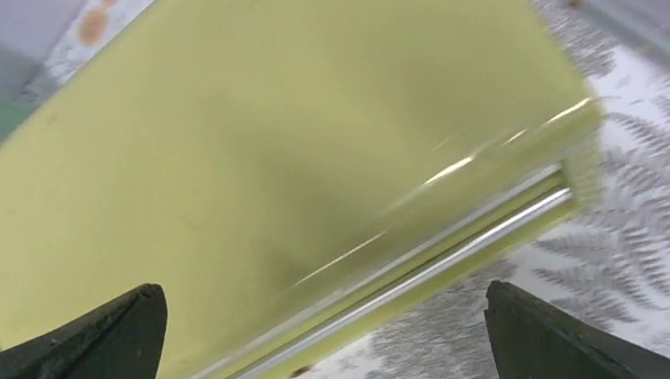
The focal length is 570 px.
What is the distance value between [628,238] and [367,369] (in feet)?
0.60

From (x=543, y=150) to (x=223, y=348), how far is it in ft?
0.47

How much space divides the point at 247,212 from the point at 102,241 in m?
0.07

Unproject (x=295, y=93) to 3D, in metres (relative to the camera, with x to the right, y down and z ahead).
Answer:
(-0.015, -0.036, 0.217)

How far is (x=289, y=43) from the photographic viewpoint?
218mm

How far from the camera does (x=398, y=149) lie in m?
0.20

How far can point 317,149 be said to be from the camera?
0.21m

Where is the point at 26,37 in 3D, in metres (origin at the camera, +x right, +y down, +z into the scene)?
(-0.308, -0.152, 0.567)

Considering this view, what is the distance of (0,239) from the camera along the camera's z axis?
0.27 m

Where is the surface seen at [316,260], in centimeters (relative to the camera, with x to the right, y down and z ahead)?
(-0.7, 2.7, 21.4)

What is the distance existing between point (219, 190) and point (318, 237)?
0.05 metres

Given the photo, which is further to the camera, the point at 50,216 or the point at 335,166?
the point at 50,216

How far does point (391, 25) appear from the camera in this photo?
205 mm

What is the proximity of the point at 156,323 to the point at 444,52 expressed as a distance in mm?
129

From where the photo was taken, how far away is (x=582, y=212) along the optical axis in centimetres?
34.1

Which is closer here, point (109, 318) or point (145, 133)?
point (109, 318)

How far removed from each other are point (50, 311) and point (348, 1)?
0.631 ft

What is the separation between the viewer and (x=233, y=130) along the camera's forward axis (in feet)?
0.74

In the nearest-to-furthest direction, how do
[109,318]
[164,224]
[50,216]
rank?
[109,318]
[164,224]
[50,216]

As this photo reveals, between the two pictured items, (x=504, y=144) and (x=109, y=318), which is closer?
(x=109, y=318)

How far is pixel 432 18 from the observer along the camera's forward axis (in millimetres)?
200

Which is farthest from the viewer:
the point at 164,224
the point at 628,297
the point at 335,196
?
the point at 628,297

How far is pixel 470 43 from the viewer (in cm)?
19.5
